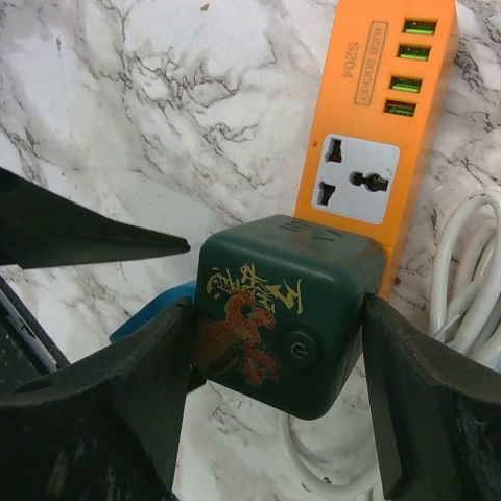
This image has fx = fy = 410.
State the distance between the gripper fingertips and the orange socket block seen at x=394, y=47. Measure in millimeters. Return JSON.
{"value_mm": 111}

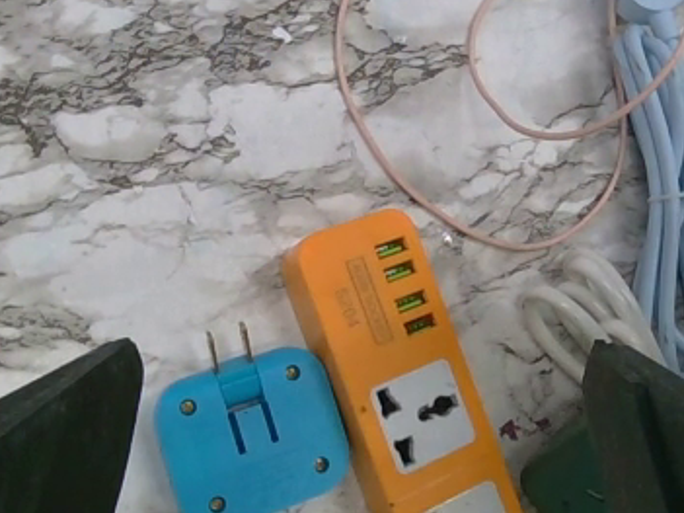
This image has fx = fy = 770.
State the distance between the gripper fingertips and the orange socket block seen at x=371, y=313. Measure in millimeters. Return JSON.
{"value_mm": 137}

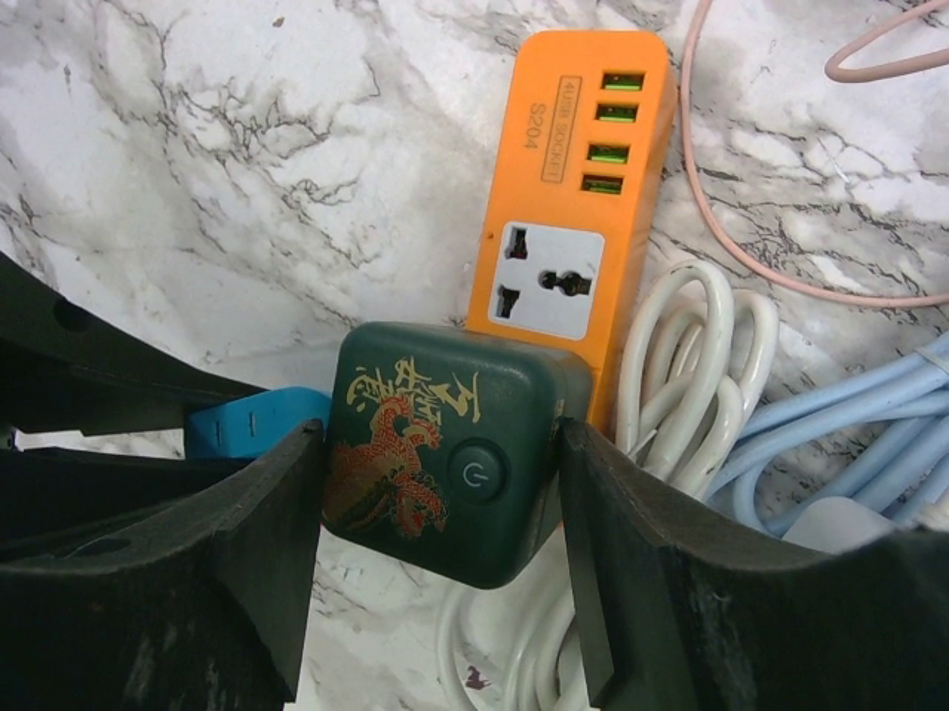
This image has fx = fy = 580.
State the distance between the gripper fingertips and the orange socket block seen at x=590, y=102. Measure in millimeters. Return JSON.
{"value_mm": 111}

